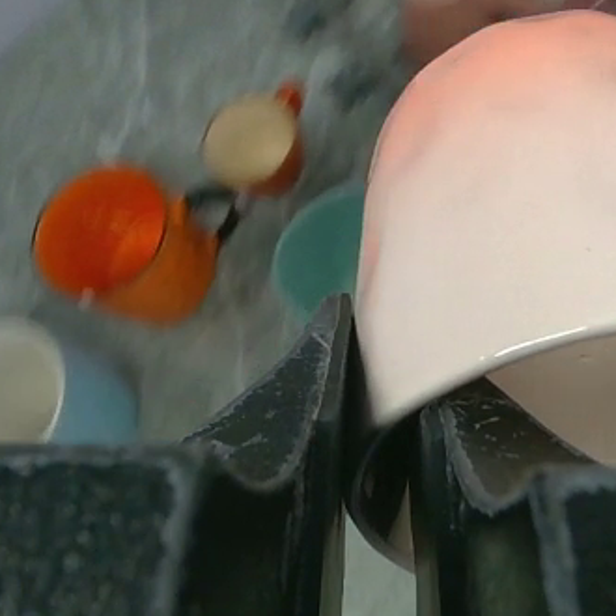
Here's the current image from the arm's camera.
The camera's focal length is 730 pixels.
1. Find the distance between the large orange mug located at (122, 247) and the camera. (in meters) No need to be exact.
0.51
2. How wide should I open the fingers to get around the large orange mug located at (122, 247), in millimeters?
113
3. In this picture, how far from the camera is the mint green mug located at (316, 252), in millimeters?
466
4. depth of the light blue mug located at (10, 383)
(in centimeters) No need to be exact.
45
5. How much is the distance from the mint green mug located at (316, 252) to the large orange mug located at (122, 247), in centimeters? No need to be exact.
15
